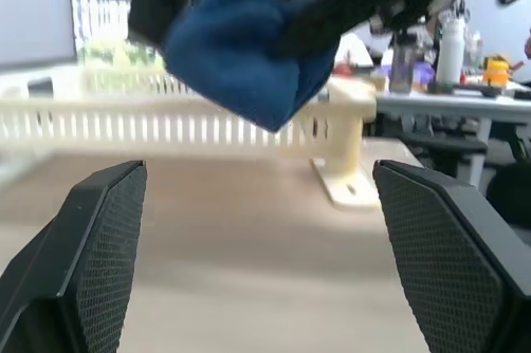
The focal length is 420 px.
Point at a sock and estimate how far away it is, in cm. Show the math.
Location: (239, 48)
Endpoints: (181, 12), (320, 88)
Size in pixels = sqrt((320 - 181)^2 + (88 - 12)^2) = 158 px
Real size ≈ 10.4 cm
Depth = focal length * real size / size in pixels = 420 * 10.4 / 158 = 27.6 cm
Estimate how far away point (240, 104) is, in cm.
26.3
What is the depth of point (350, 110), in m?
0.31
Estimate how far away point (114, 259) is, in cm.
7.7
